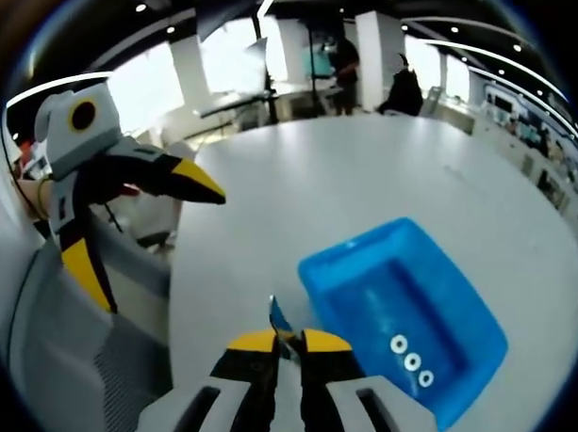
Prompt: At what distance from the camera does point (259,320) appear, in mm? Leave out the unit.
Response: 173

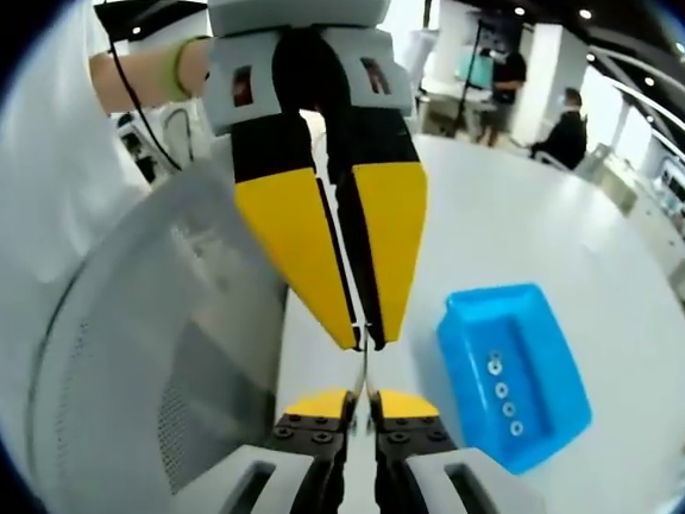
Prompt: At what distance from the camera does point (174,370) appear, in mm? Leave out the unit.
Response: 158

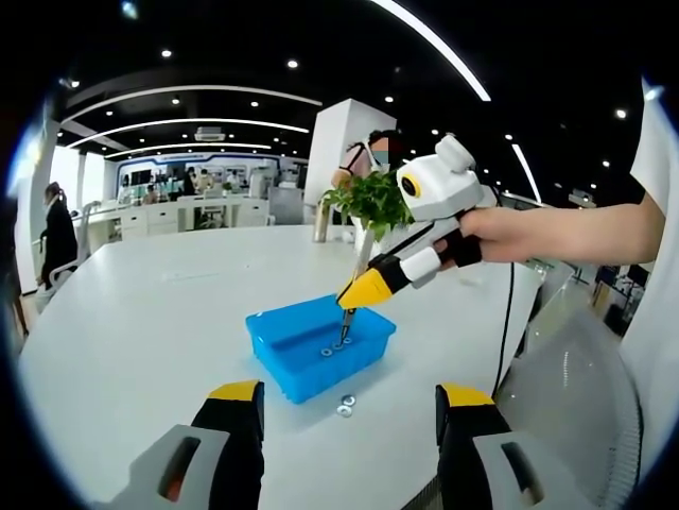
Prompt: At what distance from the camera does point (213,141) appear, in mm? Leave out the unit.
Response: 3763

